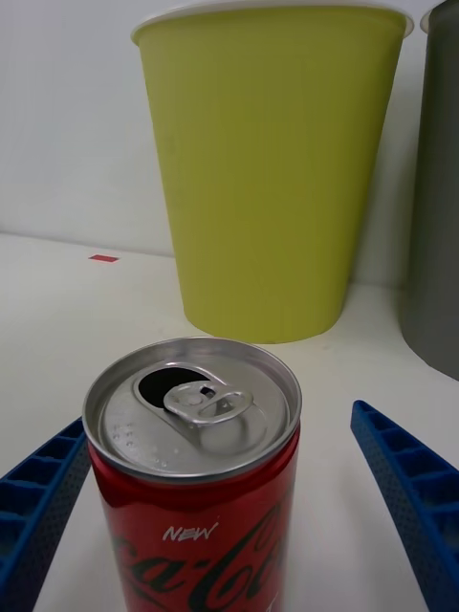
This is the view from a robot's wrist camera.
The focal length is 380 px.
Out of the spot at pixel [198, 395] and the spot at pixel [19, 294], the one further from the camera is the spot at pixel [19, 294].
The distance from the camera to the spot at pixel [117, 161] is 52.1 cm.
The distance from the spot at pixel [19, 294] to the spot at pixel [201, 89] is 32.0 cm.
